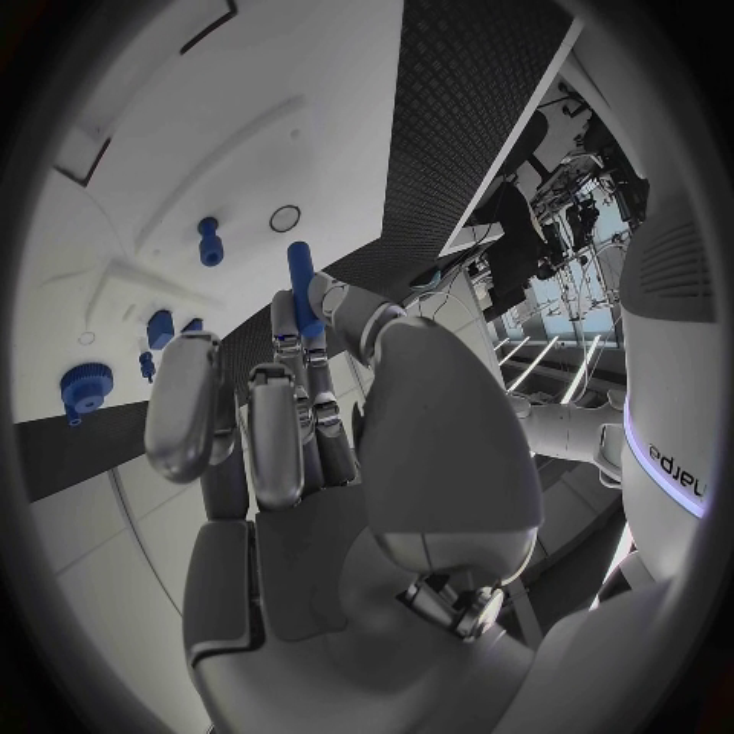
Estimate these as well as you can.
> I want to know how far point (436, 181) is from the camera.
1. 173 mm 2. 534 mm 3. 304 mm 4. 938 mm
1.
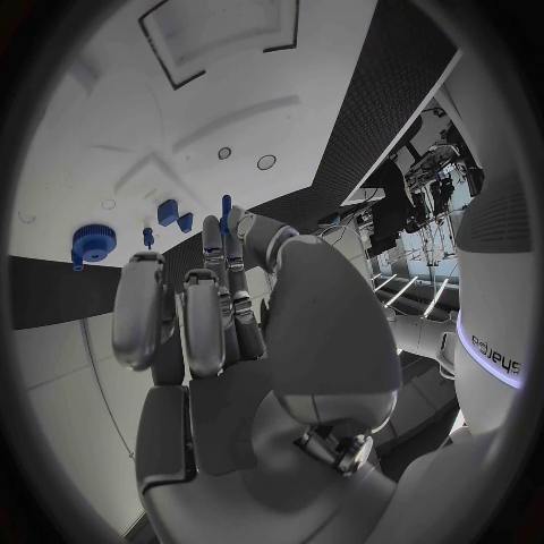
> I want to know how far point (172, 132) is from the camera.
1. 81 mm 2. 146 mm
1.
